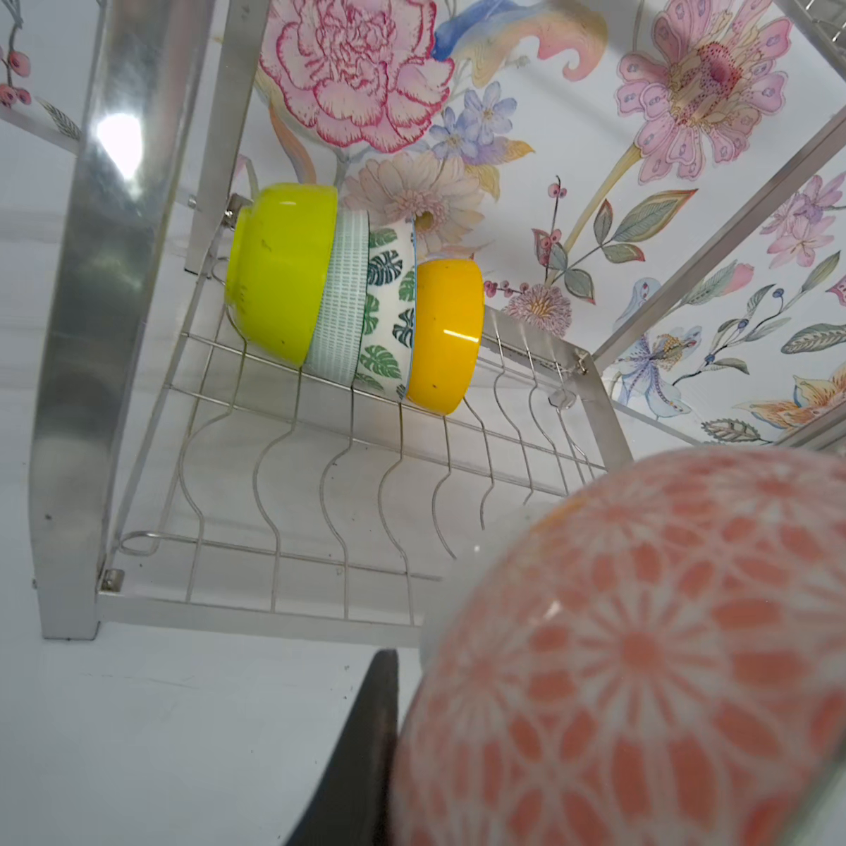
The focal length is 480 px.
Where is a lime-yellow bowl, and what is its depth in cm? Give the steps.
Location: (287, 227)
Edges: (229, 261), (325, 279)
Size in the image = √((325 − 229)² + (279 − 261)²) = 98 px
Physical size ≈ 5.7 cm
Distance = focal length × physical size / size in the image = 480 × 5.7 / 98 = 27.9 cm
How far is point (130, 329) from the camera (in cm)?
12.5
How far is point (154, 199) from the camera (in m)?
0.117
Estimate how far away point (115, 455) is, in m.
0.141
